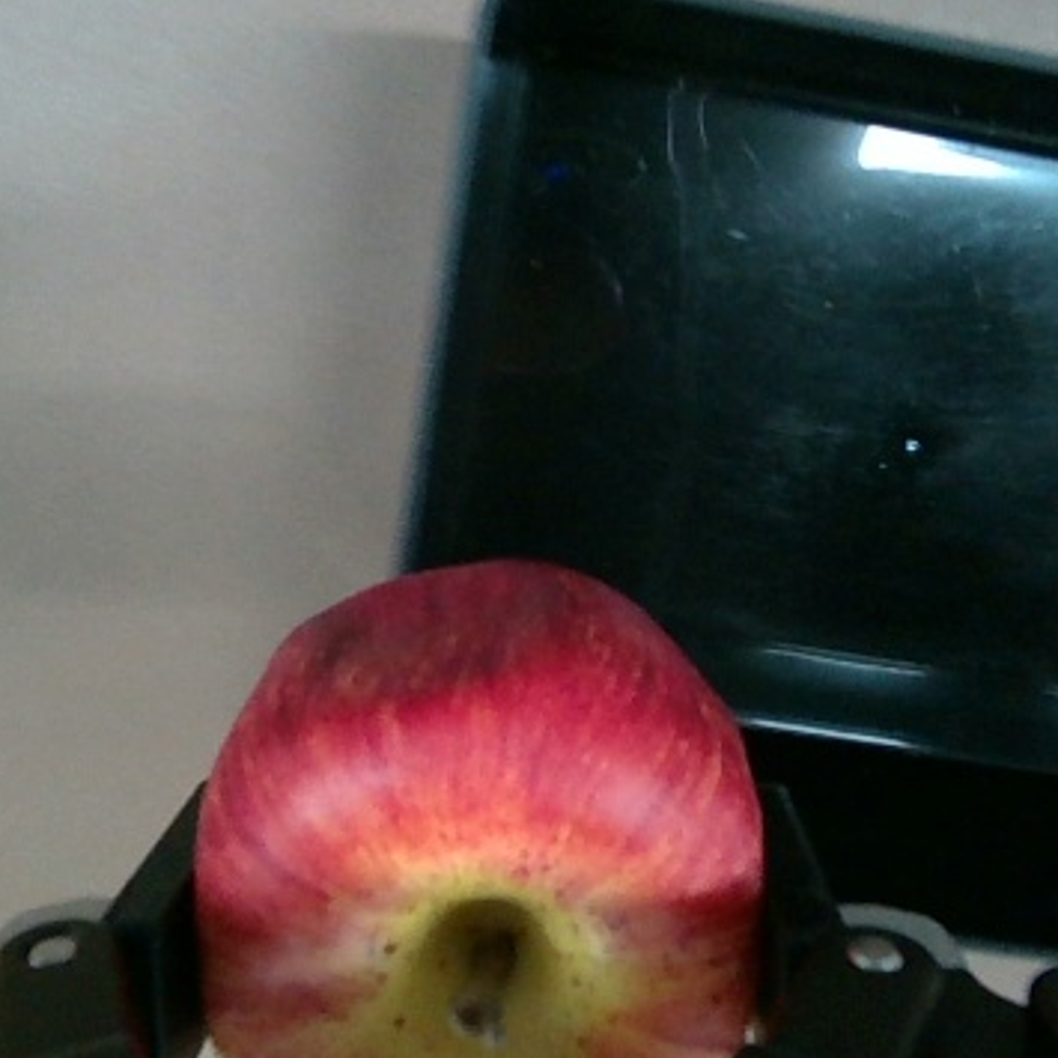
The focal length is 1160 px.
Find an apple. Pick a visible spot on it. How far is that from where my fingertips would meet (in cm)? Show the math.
Where the fingertips would meet: pixel (491, 872), depth ≈ 16.4 cm
Apple: pixel (484, 853), depth ≈ 12.2 cm
Ahead = object depth − fingertip depth = 12.2 − 16.4 = -4.2 cm
Right of the fingertips ≈ 0.2 cm
Down from the fingertips ≈ -1.8 cm
Total distance = √(ahead² + right² + down²) = √((-4.2)² + 0.2² + (-1.8)²) = 4.6 cm
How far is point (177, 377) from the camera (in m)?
0.392
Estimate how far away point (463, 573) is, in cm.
15.0
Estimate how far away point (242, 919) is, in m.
0.123
